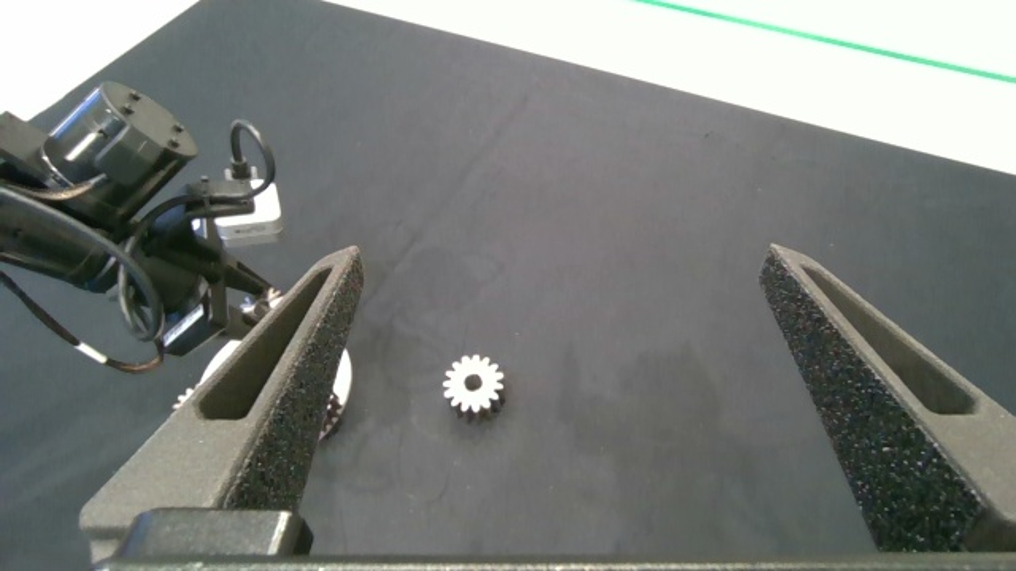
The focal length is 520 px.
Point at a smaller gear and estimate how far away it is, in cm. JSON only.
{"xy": [473, 387], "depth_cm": 45.3}
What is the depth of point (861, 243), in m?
0.53
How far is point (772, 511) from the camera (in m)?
0.40
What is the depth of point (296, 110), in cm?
69.1
